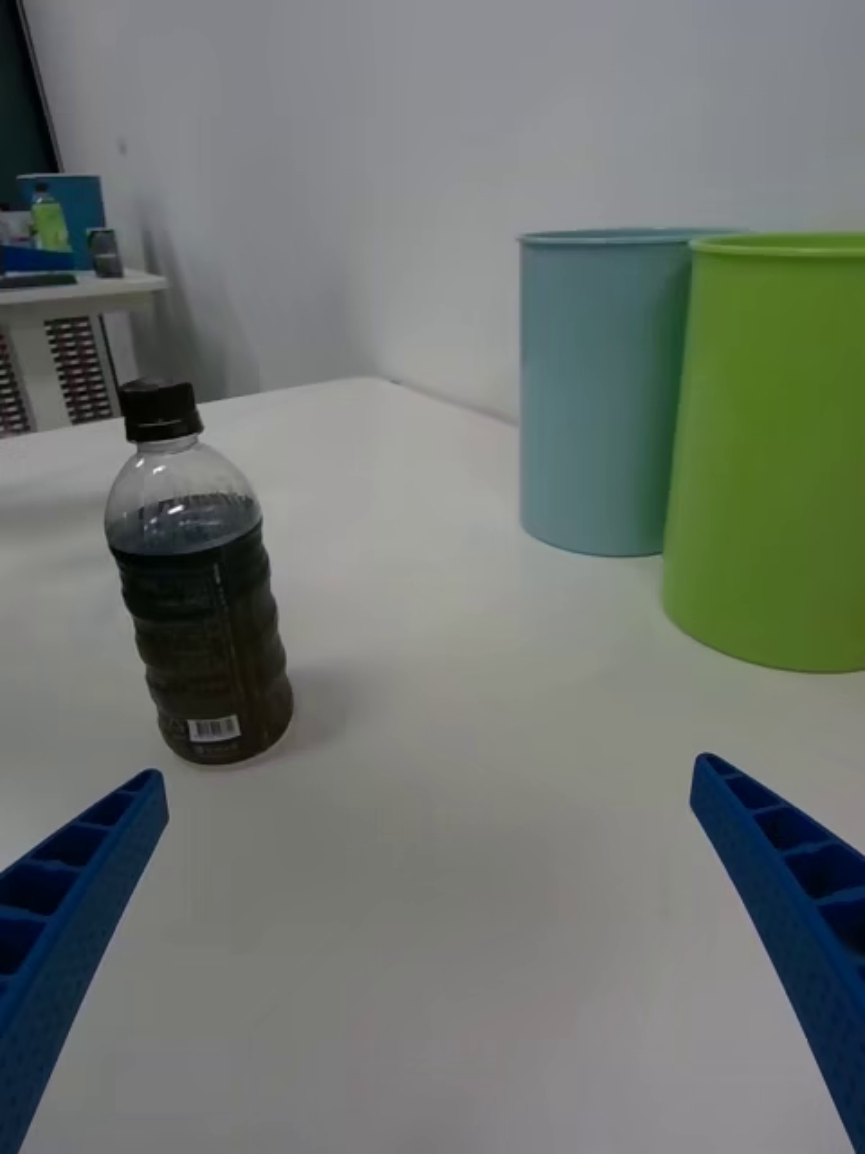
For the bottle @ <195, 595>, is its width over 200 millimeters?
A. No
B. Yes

A. No

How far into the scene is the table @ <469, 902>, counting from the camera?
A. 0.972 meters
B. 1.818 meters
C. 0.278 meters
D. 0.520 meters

C. 0.278 meters

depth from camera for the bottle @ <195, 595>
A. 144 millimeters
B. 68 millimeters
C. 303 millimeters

C. 303 millimeters

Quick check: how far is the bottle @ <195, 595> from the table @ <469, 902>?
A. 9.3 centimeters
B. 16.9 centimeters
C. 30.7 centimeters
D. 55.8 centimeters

B. 16.9 centimeters

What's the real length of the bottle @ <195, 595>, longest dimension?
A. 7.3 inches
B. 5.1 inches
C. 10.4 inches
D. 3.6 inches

A. 7.3 inches

